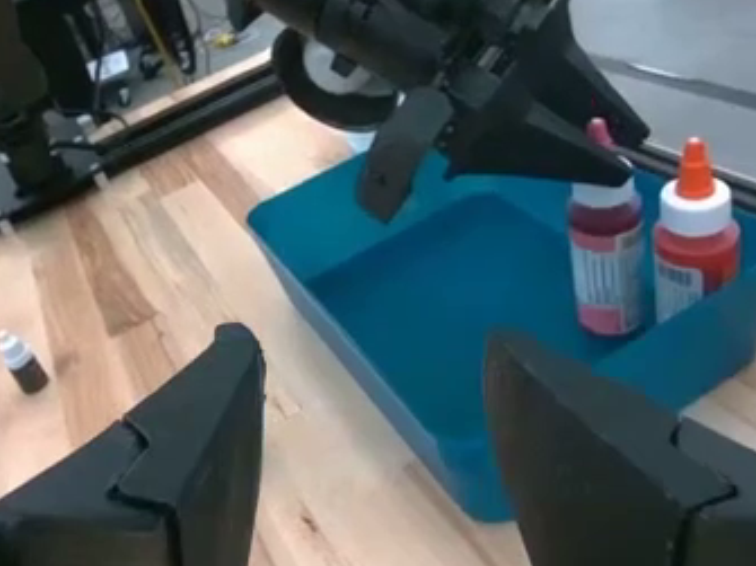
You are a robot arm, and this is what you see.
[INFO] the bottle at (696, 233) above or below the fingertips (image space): above
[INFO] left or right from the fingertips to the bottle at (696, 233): right
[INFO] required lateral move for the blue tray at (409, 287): right
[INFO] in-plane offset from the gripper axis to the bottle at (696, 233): right by 0.158 m, down by 0.058 m
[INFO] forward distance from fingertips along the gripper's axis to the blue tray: 0.345 m
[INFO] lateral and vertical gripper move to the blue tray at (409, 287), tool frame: right by 0.057 m, down by 0.152 m
